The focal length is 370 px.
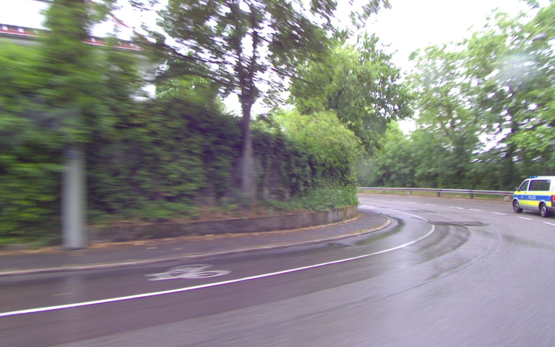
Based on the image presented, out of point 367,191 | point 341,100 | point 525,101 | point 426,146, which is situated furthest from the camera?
point 367,191

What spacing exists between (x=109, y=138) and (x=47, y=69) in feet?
6.66

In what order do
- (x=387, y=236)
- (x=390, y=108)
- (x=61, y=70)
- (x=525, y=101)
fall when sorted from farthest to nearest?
(x=525, y=101) > (x=390, y=108) > (x=387, y=236) > (x=61, y=70)

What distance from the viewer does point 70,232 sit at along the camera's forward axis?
286 inches

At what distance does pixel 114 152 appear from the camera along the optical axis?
8.79 m

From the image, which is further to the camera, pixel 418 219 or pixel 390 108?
pixel 390 108

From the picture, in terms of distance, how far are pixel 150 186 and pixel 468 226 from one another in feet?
39.1

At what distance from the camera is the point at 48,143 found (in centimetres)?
704

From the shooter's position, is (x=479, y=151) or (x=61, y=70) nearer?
(x=61, y=70)

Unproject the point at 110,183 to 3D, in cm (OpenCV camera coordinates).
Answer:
(-402, 23, 864)

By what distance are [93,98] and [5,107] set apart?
5.22 feet

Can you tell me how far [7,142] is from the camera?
6.72m

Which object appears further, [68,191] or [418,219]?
[418,219]

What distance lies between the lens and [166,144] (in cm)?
978

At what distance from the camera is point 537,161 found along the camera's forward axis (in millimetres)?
32622

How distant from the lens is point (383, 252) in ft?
29.0

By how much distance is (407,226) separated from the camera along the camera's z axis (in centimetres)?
1440

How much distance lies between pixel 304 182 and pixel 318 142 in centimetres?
228

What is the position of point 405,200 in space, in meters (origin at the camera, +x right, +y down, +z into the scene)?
(11.03, 2.20, 32.80)

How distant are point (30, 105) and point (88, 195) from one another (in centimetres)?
225

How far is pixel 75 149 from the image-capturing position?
24.4 feet

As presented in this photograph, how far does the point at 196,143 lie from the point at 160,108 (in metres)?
1.37

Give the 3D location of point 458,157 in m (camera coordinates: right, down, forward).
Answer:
(17.65, -1.53, 37.70)
